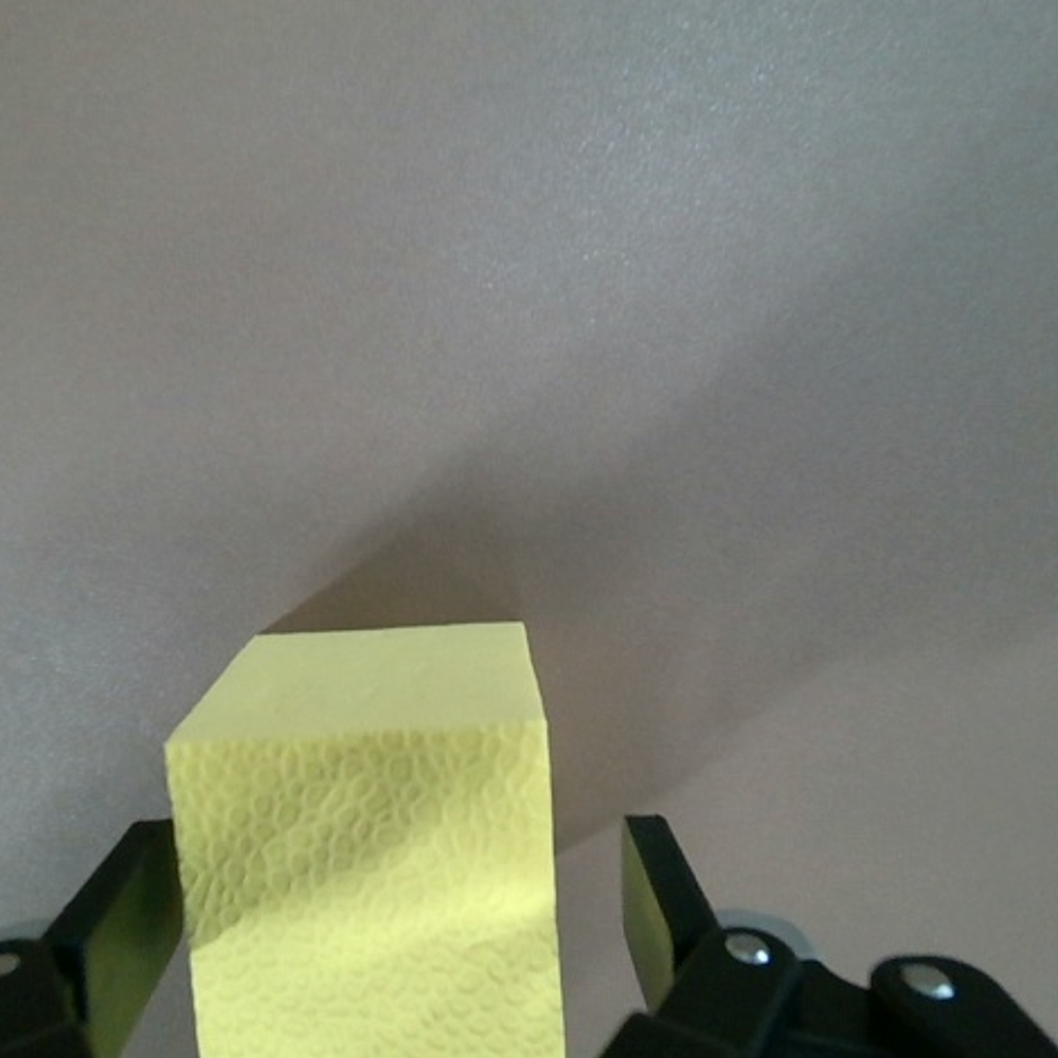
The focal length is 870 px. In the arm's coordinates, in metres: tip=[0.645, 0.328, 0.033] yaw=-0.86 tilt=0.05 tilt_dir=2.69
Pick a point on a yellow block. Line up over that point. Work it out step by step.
Yellow block: at (372, 852)
Where the gripper would land: (400, 843)
Gap right in the image ≈ -0.001 m
Gap up in the image ≈ 0.013 m
Image right, in the arm's axes = (cos(yaw), sin(yaw)) = (cos(-0.86), sin(-0.86)) = (0.652, -0.758)
Image up, in the arm's axes = (-sin(yaw), cos(yaw)) = (0.758, 0.652)
Move = gap right · image right + gap up · image up = -0.001 · (0.652, -0.758) + 0.013 · (0.758, 0.652) = (0.009, 0.009) m
New position = tip + move = (0.645, 0.328) + (0.009, 0.009) = (0.654, 0.337) m
Length of the move = √(0.009² + 0.009²) = 0.013 m
Lined up before moving (within 0.02 m)? 0.013 < 0.02, so yes
